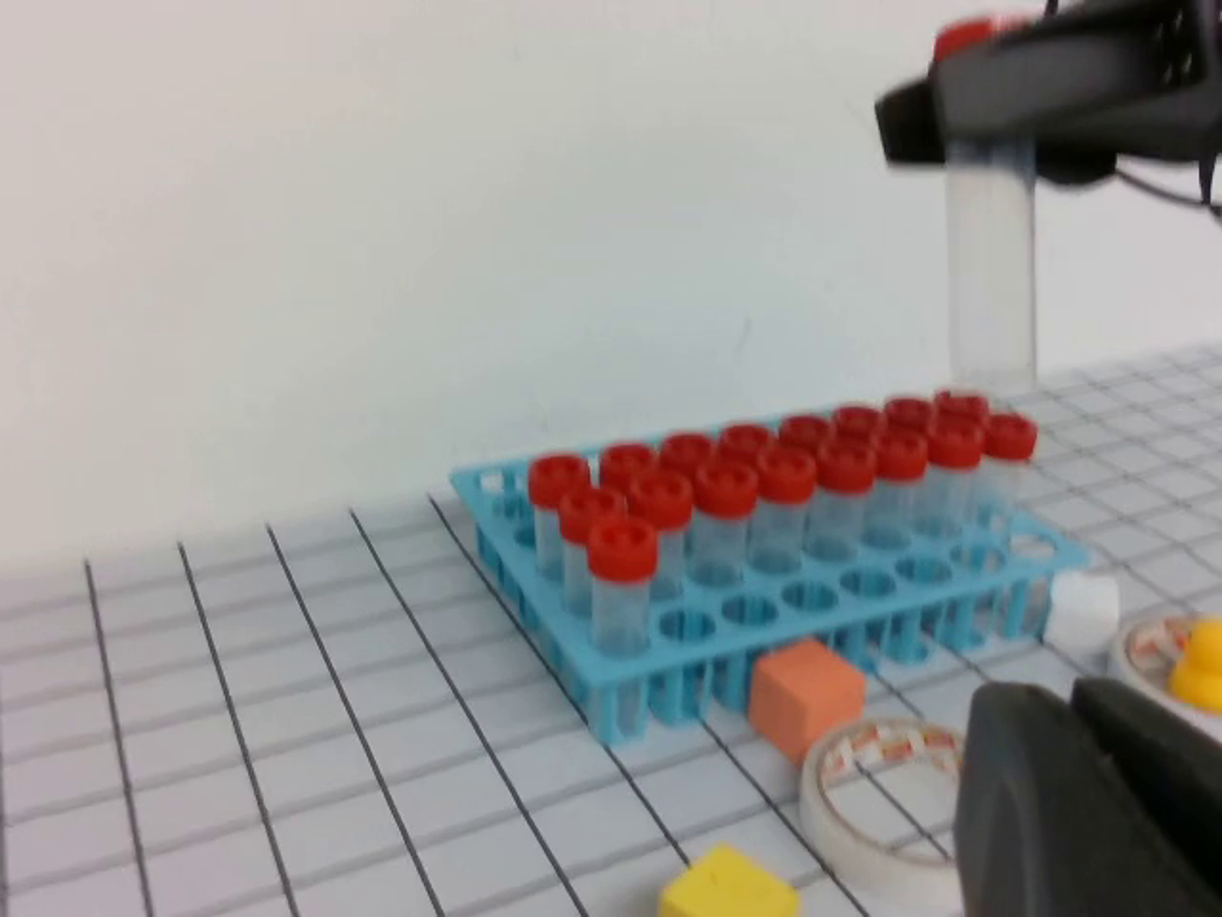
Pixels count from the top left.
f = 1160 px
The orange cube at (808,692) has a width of 0.048 meters.
